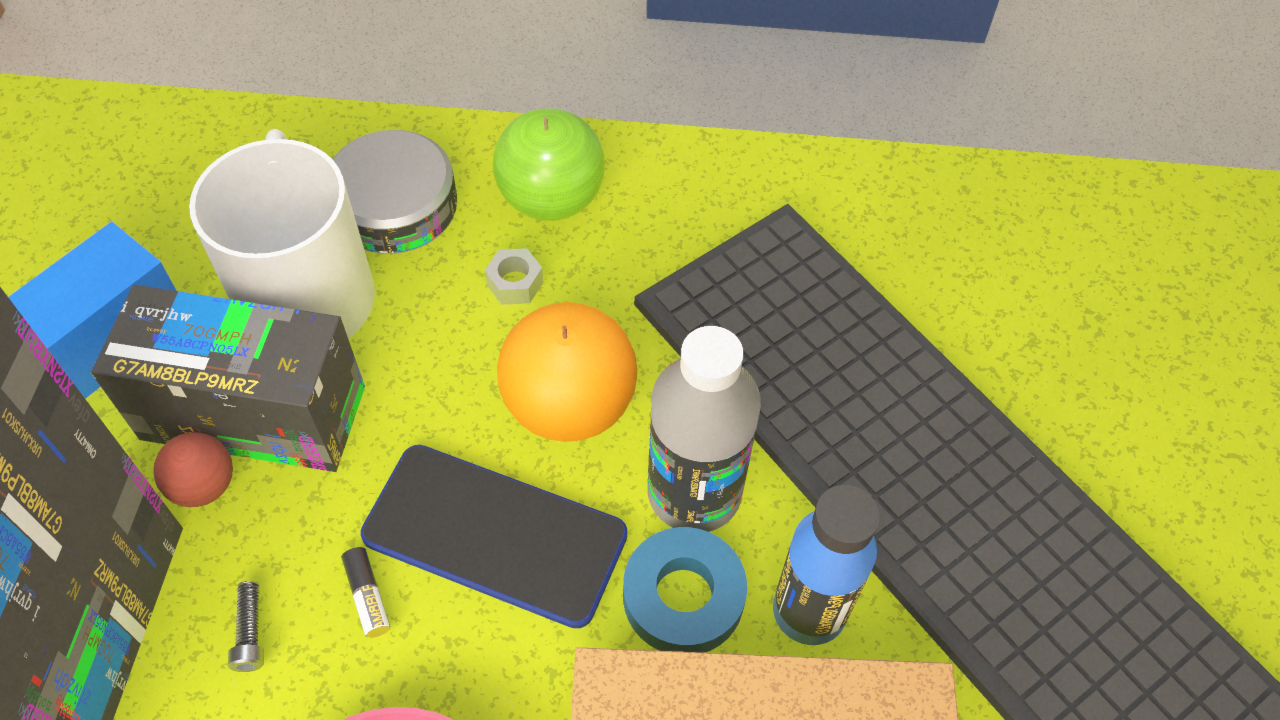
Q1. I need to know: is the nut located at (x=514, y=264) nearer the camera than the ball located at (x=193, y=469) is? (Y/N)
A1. N.

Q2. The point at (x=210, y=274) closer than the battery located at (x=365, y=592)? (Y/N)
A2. N.

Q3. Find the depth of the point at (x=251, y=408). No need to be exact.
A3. 66 centimetres.

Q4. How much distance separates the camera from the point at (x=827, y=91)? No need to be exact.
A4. 199 centimetres.

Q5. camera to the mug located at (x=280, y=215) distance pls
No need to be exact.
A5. 77 centimetres.

